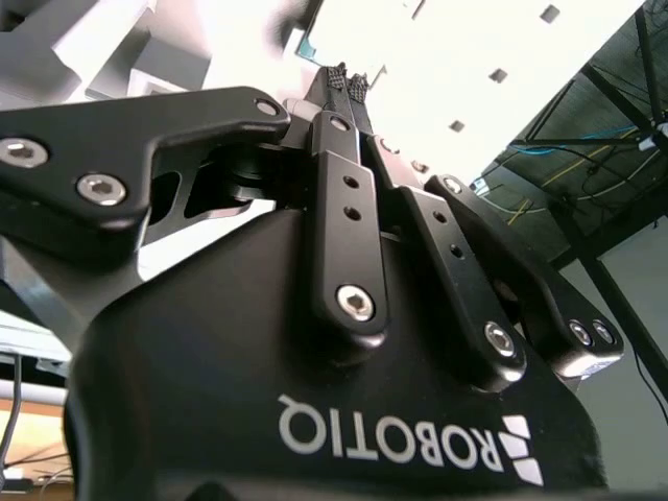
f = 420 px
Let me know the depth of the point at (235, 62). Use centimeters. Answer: 23.9
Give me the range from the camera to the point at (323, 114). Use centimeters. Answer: 12.5
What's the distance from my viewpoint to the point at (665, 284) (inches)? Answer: 41.6
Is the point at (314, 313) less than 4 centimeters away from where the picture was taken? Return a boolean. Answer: False
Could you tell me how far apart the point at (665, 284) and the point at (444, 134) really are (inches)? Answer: 44.0
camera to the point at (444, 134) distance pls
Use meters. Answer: 0.280
